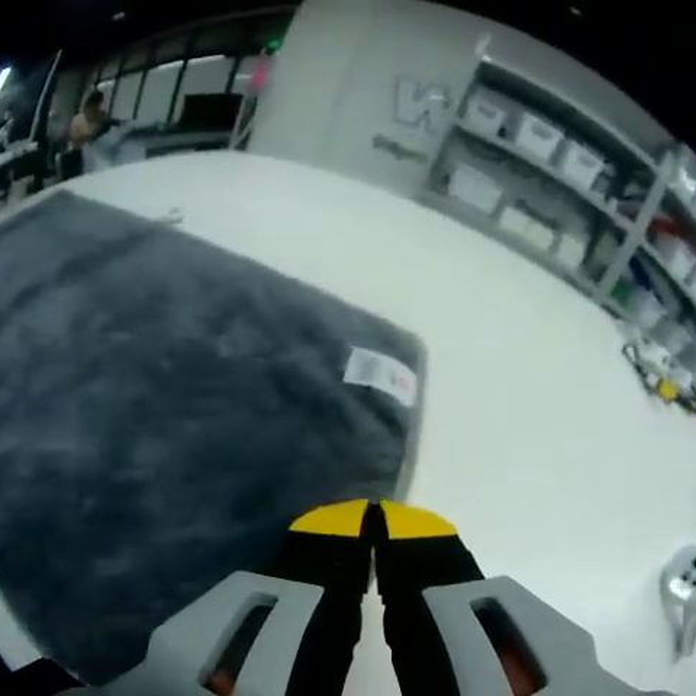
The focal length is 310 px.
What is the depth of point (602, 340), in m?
0.56
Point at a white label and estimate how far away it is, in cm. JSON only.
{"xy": [369, 369], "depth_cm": 21.1}
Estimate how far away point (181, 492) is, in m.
0.11
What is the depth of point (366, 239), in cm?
43.9
